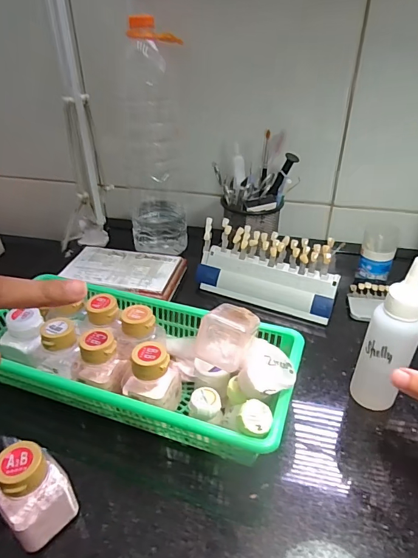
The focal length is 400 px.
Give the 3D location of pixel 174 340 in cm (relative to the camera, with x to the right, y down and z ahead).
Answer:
(-3.5, 6.2, 40.2)

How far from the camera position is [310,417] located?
362 millimetres

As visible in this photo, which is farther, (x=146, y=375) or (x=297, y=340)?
(x=297, y=340)

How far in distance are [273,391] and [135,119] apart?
40.4 cm

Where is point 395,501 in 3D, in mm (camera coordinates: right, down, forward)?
(140, 166, 299)

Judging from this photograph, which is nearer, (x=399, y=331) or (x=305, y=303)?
(x=399, y=331)

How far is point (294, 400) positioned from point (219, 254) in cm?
21.6

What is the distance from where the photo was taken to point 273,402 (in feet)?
1.016

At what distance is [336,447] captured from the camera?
33.6 cm

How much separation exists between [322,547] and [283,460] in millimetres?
65

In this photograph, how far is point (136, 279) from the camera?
1.663 feet

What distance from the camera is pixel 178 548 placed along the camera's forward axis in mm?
275

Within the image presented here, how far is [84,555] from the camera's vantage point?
0.904 ft

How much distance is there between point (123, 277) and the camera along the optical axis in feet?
1.677

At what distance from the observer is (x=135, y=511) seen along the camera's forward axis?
298mm

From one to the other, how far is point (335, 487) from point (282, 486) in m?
0.041

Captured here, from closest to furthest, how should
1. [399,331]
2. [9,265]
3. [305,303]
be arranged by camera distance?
[399,331] < [305,303] < [9,265]

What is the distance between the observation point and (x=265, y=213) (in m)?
0.546

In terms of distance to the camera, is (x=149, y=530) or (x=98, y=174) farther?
(x=98, y=174)

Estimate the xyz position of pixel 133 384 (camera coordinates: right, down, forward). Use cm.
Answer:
(-6.4, 8.9, 33.8)

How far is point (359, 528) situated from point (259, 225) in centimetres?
36.6

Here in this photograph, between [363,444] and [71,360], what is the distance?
264 mm

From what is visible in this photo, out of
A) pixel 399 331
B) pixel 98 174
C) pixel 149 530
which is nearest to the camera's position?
pixel 149 530
